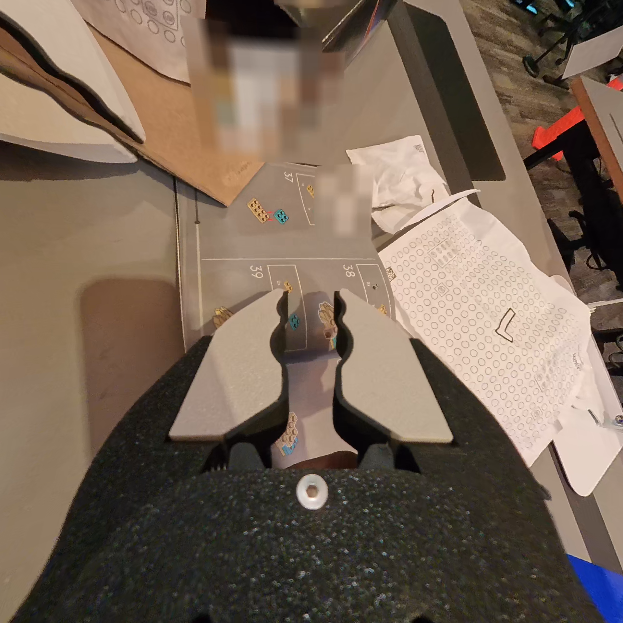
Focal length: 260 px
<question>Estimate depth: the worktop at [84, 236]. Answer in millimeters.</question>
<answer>Maybe 146mm.</answer>
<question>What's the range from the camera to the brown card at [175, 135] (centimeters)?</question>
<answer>It's 17.6cm away.</answer>
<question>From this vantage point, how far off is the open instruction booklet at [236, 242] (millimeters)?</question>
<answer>Approximately 162mm.</answer>
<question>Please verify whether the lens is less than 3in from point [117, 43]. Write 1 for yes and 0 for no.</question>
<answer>0</answer>
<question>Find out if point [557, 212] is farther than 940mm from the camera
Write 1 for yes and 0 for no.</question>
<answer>1</answer>
